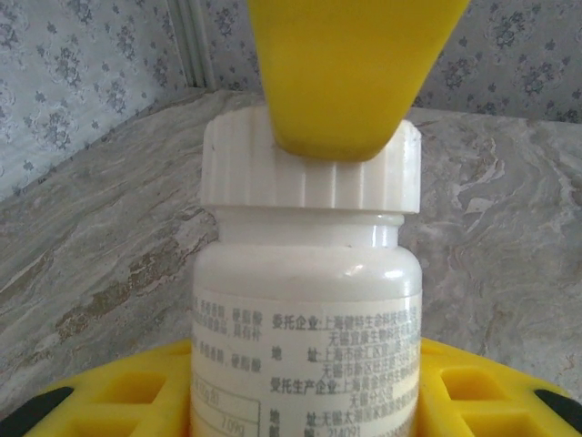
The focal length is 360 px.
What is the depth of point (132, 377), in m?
0.07
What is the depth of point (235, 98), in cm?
61.1
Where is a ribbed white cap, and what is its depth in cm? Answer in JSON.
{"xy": [247, 172], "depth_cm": 5.4}
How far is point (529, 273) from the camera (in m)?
0.30
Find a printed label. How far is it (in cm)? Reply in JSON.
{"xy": [285, 369], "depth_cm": 5.0}
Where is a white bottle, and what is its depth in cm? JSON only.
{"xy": [306, 337], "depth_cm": 5.0}
